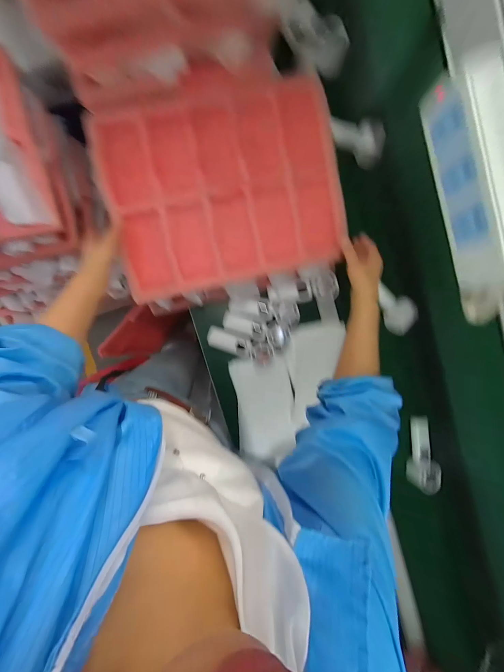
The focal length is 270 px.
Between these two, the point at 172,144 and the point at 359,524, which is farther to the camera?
the point at 172,144

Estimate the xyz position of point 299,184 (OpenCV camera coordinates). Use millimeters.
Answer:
(91, -289, 506)

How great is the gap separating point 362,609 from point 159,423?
0.22m

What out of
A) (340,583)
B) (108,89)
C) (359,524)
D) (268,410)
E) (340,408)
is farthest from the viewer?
(268,410)

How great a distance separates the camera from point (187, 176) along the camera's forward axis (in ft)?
1.61

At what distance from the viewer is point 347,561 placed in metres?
0.23

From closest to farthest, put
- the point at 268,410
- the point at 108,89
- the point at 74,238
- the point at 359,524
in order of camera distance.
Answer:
the point at 359,524, the point at 108,89, the point at 74,238, the point at 268,410

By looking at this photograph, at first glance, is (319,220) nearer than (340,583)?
No

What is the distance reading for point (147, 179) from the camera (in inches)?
19.05

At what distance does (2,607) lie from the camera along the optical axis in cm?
11.6

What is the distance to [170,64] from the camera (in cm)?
43.6

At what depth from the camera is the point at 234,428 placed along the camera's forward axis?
64.6 centimetres

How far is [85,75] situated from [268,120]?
304mm

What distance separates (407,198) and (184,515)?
654 millimetres

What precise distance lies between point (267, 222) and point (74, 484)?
49.0cm

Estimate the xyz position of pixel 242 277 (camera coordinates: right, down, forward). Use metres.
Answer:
(-0.019, -0.119, 0.543)

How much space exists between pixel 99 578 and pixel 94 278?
0.42m

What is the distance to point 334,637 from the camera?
0.19 meters

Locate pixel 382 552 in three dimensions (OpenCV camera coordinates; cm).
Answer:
(12.7, 21.0, 25.9)

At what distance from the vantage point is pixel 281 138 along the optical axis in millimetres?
495

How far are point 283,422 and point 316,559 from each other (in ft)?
1.42

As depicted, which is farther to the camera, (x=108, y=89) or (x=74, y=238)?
(x=74, y=238)

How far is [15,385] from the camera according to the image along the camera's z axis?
26.0 centimetres
